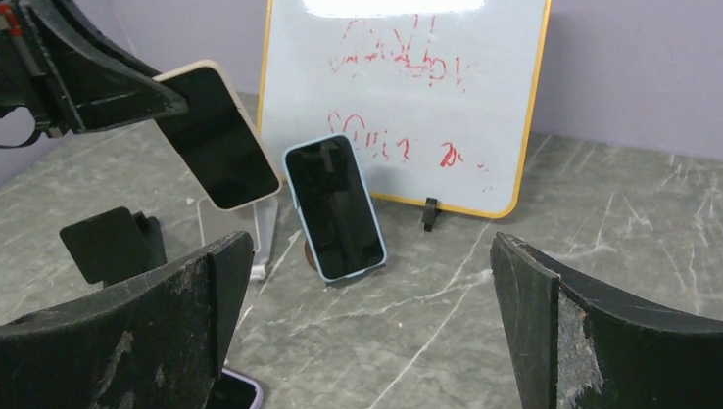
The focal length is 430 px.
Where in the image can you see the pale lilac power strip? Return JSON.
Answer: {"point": null}
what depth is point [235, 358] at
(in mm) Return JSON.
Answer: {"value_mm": 431}
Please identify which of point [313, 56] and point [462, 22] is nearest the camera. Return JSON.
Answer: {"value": "point [462, 22]"}
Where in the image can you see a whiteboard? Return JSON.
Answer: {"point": [407, 91]}
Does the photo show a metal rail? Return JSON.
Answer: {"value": false}
